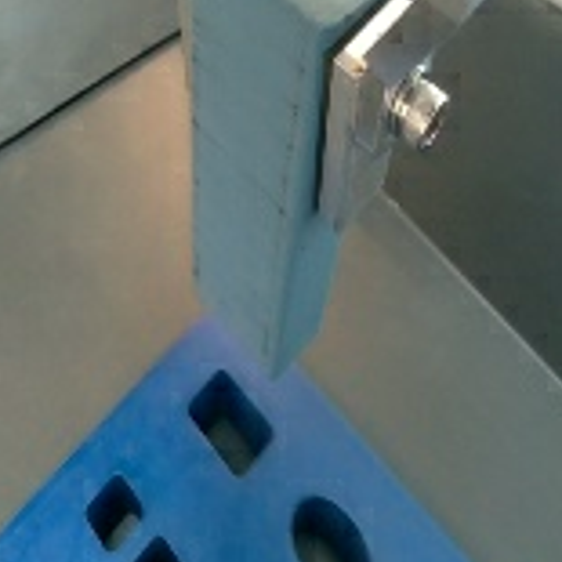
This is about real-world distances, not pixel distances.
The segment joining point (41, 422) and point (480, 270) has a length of 30.5cm.
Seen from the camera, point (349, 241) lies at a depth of 42.5cm.
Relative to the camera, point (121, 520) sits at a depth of 31.6cm.
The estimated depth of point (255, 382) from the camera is 31.6cm.
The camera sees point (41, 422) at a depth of 34.8cm.
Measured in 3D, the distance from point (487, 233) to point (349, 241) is 9.5cm.
